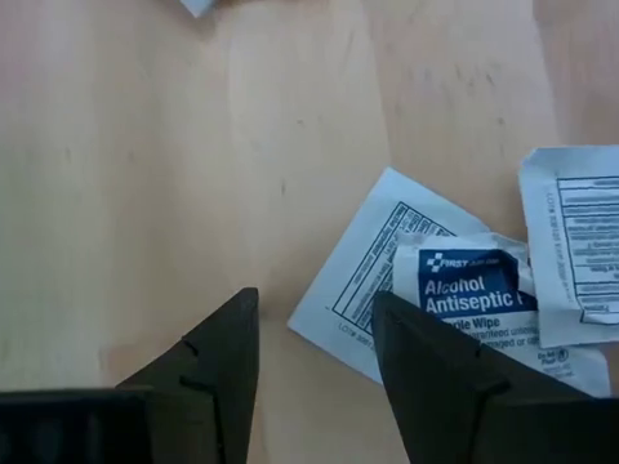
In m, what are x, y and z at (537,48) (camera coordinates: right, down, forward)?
(0.064, -0.052, 0.122)

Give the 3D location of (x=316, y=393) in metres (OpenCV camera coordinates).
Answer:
(0.002, 0.043, 0.111)

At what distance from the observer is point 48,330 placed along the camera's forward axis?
111 mm

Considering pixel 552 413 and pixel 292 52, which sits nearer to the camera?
pixel 552 413

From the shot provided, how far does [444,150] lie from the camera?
0.119 meters

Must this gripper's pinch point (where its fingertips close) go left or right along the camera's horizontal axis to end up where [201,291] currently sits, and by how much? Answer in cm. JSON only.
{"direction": "left", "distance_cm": 3.3}

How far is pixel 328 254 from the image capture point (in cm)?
11.5

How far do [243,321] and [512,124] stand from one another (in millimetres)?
92

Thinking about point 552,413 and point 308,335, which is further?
point 308,335

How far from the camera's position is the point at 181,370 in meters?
0.063

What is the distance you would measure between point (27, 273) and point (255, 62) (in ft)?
0.293

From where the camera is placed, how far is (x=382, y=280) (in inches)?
4.40

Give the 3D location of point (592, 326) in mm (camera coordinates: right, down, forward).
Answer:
(72, 24, 110)

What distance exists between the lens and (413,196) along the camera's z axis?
0.115m

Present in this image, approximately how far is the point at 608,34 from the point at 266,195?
4.20 inches

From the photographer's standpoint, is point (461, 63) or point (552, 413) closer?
point (552, 413)

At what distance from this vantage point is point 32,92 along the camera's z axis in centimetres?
11.8

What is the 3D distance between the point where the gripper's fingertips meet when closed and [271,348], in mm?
18

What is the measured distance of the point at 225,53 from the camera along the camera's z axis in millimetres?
121

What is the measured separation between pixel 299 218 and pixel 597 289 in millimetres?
79

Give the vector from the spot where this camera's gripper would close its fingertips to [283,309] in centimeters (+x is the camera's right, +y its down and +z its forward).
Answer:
(-1.0, 0.1, 0.4)

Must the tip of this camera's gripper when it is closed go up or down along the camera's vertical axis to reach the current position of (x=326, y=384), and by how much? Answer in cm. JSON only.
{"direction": "down", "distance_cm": 2.1}

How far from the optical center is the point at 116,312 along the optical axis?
11.3 cm
